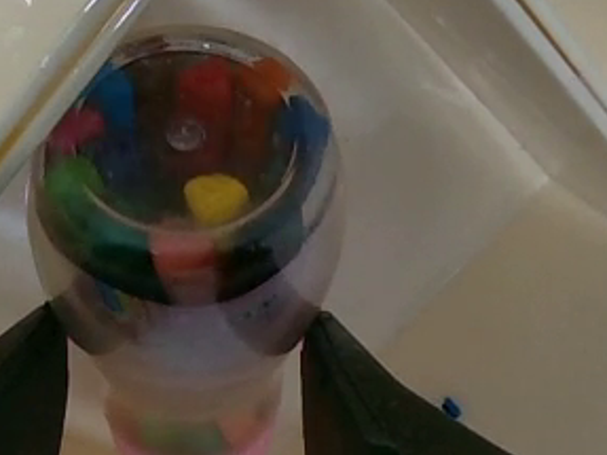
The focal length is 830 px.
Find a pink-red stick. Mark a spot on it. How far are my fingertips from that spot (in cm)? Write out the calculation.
Where the fingertips would meet: at (182, 327), depth ≈ 14.9 cm
Pink-red stick: at (187, 265), depth ≈ 11.3 cm
Forward = object depth - fingertip depth = 11.3 - 14.9 = -3.6 cm
Right of the fingertips ≈ 0.2 cm
Down from the fingertips ≈ -1.3 cm
Straight-line distance = √(forward² + right² + down²) = √((-3.6)² + 0.2² + (-1.3)²) = 3.8 cm
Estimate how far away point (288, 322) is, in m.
0.127
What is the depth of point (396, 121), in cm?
21.7
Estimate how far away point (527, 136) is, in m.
0.213
